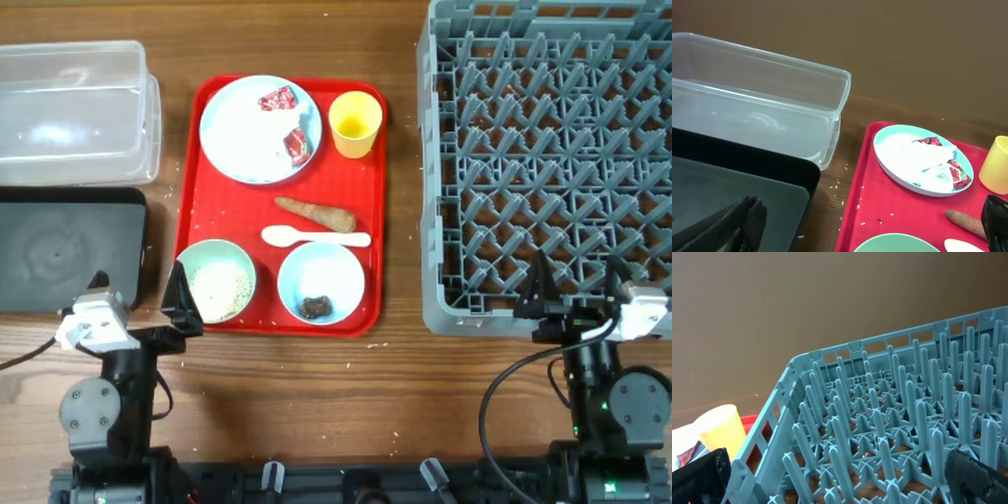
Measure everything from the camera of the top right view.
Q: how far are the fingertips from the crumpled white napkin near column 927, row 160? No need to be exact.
About 13 inches from the crumpled white napkin near column 927, row 160.
